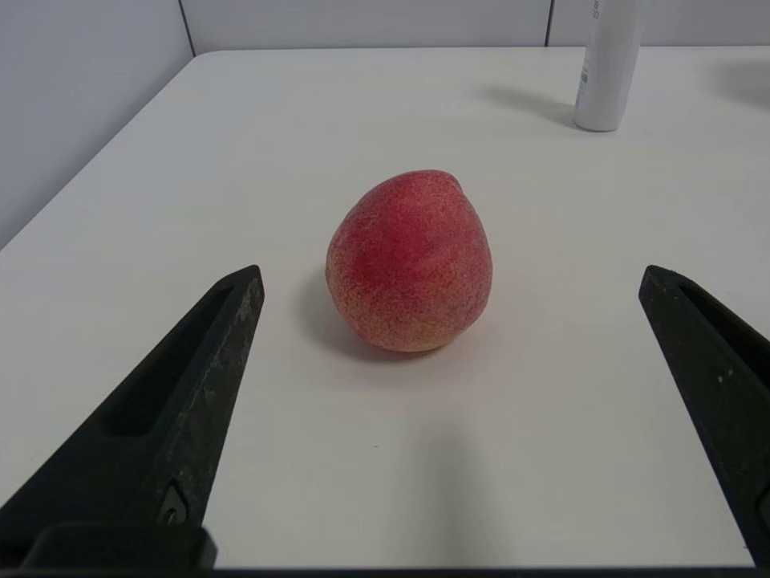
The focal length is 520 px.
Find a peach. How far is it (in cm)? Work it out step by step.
Location: (409, 262)
Edge pixels: (371, 189), (448, 344)
Span in the image = sqrt((448 - 371)^2 + (344 - 189)^2) = 173 px
True span: about 7.2 cm
Distance from the camera = focal length * true span / span in the image = 520 * 7.2 / 173 = 21.6 cm
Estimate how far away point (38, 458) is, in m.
0.202
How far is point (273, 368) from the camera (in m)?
0.235
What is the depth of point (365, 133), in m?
0.416
